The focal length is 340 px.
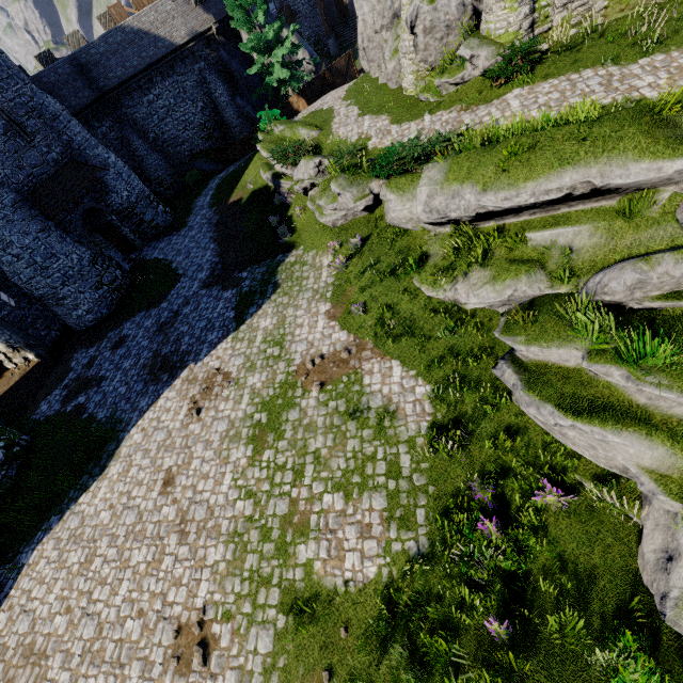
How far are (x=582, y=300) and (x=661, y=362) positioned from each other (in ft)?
8.07

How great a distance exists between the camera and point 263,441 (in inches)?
430

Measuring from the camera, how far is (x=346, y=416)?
1019 cm

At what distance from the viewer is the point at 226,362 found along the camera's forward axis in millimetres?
13852

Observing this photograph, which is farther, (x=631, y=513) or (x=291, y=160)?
(x=291, y=160)

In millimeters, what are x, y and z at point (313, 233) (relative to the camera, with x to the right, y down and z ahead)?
(-1377, -5273, 16625)

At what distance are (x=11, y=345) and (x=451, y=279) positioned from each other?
26312mm

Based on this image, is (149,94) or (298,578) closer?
(298,578)

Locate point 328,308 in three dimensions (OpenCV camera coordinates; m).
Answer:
(-0.53, -1.28, 13.48)

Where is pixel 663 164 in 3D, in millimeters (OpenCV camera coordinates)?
(6581, -3612, 6984)

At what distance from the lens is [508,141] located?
29.9ft

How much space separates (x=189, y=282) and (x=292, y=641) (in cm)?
1766

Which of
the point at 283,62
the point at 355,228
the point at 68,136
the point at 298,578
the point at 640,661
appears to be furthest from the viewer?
the point at 283,62

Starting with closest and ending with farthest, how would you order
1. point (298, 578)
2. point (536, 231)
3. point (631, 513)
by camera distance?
1. point (631, 513)
2. point (298, 578)
3. point (536, 231)

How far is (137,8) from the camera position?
27000 mm

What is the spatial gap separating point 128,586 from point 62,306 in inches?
716

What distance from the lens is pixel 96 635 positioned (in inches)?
361

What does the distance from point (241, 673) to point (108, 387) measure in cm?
1384

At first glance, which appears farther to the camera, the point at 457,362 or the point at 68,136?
the point at 68,136

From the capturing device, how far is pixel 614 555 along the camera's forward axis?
6.16m

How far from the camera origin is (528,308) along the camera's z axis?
8891 millimetres

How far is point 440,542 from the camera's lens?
7.55 metres

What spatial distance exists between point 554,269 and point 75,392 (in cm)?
2151
